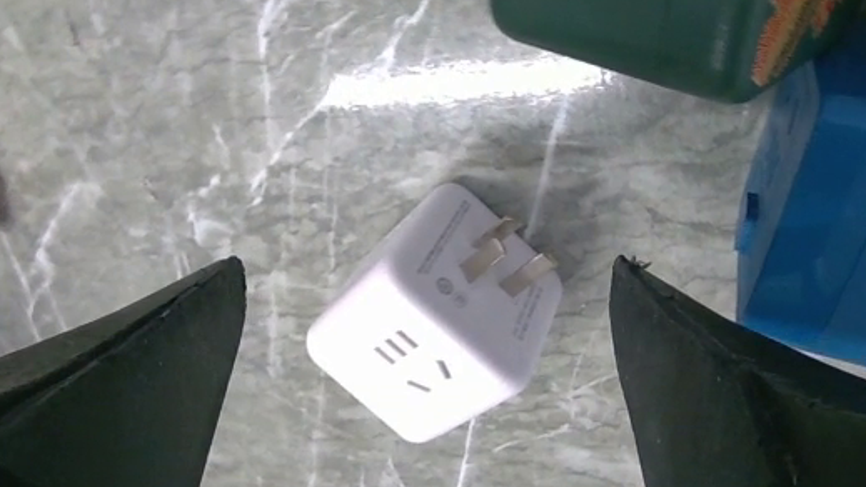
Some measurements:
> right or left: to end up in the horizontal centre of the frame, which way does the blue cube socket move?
left
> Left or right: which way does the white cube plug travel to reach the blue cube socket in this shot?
right
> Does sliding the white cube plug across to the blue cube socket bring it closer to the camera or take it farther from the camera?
closer
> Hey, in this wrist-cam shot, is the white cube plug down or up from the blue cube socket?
down
